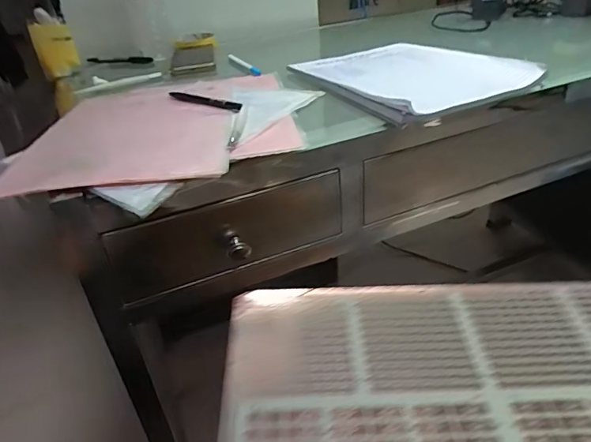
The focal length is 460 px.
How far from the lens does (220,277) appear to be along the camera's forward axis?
1.620ft

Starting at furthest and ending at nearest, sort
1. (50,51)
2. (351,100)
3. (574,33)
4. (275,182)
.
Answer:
(574,33) → (50,51) → (351,100) → (275,182)

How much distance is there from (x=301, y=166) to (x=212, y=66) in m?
0.356

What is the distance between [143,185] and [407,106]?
272mm

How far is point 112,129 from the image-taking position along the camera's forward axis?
527 millimetres

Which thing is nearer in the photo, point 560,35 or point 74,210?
point 74,210

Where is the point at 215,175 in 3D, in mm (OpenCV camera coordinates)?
(-72, -41, 412)

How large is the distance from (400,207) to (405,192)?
22mm

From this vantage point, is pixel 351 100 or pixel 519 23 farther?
pixel 519 23

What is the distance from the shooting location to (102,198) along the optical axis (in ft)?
1.289

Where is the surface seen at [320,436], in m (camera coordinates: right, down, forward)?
(0.017, 0.148, 0.313)

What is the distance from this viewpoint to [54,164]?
0.437 meters

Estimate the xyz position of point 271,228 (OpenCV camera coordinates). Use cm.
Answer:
(-2.8, 0.9, 53.1)

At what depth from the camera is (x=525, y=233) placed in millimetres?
1444

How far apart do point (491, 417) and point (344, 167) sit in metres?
0.279

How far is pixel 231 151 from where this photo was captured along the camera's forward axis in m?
0.451

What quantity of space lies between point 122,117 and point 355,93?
0.931 feet

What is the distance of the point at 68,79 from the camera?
76.0 centimetres

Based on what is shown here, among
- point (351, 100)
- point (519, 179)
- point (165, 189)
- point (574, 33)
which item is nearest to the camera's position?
point (165, 189)

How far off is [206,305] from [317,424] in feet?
0.699

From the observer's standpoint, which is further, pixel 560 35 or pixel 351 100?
pixel 560 35

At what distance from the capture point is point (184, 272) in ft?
1.587

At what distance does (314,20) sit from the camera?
0.985m
